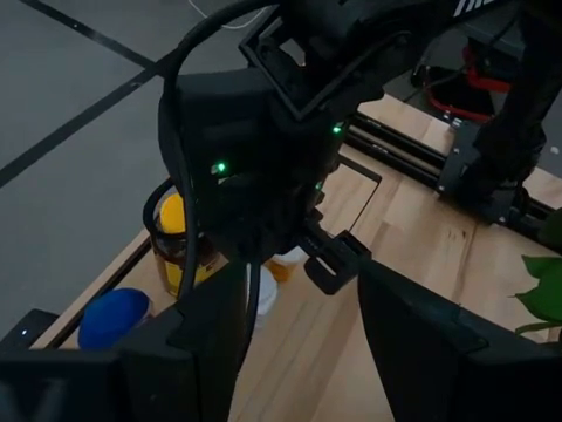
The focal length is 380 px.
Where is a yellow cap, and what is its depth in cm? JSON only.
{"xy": [171, 210], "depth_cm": 35.2}
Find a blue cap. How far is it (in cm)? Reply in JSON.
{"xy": [116, 311], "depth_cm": 33.5}
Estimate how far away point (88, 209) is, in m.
1.476
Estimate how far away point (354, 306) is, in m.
0.520
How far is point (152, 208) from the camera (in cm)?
36.0
